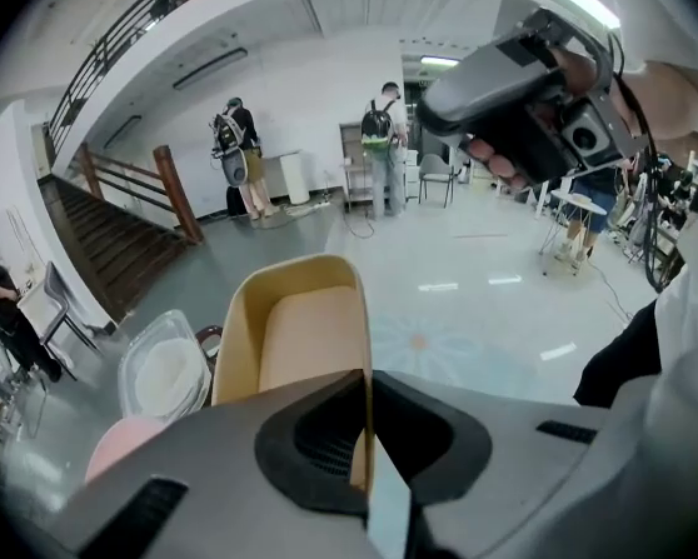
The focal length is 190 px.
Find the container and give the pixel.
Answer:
(295, 334)

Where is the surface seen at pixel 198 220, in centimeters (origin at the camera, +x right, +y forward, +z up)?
(-297.5, 314.4, 113.7)

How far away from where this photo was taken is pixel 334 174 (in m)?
2.710

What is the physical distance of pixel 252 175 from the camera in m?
2.075

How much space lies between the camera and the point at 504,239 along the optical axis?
1.771 meters

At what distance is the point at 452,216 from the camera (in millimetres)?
2358

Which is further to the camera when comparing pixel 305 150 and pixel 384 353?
pixel 305 150

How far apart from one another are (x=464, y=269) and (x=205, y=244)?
2.819 metres

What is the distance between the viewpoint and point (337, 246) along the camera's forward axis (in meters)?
1.836

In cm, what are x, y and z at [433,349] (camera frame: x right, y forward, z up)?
(48.8, 100.3, -41.4)

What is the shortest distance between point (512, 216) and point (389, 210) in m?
1.944

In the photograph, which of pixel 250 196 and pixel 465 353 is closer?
pixel 465 353

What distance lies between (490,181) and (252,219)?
5.420m

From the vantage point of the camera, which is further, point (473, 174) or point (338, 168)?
point (473, 174)

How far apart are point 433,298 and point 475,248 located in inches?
36.36

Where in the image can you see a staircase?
(118, 229)

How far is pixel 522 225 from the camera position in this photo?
1997 mm

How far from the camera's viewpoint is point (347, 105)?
82.97 inches

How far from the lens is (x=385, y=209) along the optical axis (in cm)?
263.1
